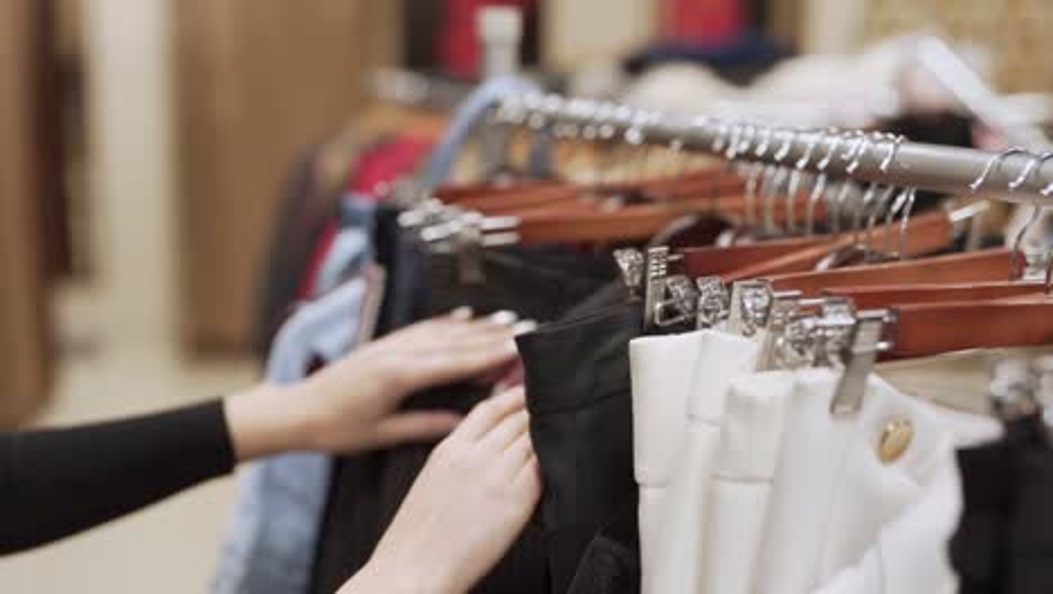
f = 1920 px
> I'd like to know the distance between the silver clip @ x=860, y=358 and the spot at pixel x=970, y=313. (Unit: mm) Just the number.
69
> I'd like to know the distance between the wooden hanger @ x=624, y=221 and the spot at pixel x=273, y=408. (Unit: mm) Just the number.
302
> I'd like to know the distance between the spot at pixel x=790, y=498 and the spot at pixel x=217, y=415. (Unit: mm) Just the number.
575
